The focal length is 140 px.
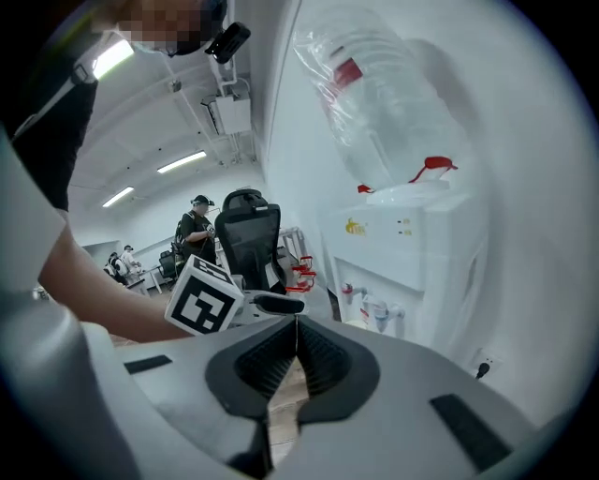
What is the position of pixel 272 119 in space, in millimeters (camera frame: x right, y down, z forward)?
(-317, -1434, 1327)

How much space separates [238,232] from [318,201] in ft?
1.894

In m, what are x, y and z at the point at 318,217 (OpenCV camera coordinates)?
(0.140, -0.187, 1.049)

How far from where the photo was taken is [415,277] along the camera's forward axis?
5.28 inches

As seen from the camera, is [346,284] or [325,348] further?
[346,284]

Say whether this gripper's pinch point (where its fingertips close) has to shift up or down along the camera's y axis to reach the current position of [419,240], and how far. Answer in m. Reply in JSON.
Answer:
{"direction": "up", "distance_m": 0.056}

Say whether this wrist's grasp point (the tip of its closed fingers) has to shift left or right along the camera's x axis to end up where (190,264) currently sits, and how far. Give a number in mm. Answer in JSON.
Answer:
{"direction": "left", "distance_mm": 103}

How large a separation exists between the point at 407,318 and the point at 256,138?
3250 millimetres

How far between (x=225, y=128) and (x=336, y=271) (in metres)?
2.791

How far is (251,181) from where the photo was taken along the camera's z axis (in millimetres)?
3296

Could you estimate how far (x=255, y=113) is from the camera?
1891 mm

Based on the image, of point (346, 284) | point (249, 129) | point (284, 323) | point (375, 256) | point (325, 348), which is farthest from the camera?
point (249, 129)

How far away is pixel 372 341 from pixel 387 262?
13.9cm

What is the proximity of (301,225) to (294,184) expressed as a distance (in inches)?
17.19

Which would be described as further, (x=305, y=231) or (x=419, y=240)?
(x=305, y=231)

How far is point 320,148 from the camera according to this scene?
716 millimetres

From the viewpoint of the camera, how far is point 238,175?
3205 millimetres

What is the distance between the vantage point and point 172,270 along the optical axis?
2.658m

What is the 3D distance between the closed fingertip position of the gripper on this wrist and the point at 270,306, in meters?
0.140

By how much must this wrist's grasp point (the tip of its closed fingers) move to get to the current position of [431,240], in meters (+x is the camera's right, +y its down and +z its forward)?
(0.135, -0.055, 0.002)

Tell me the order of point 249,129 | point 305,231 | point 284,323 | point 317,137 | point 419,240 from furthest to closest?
point 249,129 > point 305,231 > point 317,137 > point 419,240 > point 284,323

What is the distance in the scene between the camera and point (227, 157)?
2.958 m

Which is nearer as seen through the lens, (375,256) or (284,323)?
(284,323)

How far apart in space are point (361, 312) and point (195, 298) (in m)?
0.360

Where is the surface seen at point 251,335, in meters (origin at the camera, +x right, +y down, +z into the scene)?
(-0.029, 0.055, 0.073)

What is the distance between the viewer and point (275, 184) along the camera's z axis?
2.184 meters

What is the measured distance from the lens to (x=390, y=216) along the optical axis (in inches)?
5.88
